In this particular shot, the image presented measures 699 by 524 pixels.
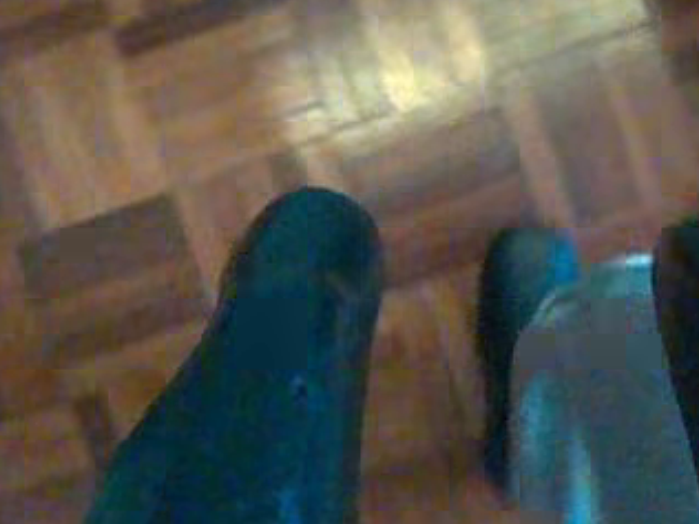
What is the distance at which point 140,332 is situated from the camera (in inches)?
26.63

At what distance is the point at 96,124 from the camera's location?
663mm

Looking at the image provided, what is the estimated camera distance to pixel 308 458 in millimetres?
63

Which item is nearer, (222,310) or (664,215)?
(222,310)

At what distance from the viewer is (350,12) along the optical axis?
0.62m

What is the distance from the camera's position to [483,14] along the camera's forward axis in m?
0.61

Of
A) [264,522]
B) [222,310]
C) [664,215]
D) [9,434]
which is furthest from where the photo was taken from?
[9,434]

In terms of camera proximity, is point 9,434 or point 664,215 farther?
point 9,434

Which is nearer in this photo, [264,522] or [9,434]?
[264,522]

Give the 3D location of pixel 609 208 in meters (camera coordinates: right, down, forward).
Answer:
(0.185, -0.037, 0.623)

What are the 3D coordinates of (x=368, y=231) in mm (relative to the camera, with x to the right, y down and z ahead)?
(2, -3, 97)

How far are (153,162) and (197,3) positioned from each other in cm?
11.8

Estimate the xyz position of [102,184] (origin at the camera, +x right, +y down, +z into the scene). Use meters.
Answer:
(-0.177, -0.057, 0.667)

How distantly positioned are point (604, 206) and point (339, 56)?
8.55 inches

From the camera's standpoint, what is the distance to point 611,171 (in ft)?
2.03

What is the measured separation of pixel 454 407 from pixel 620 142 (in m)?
0.23

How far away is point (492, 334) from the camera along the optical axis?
614 mm

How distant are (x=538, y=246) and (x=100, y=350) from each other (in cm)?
32.6

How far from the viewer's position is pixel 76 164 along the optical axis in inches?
26.36

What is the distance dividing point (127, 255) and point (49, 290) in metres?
0.06

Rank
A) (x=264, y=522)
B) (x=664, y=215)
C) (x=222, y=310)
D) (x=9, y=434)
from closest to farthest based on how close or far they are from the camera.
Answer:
(x=264, y=522) → (x=222, y=310) → (x=664, y=215) → (x=9, y=434)

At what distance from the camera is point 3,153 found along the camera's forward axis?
673 mm
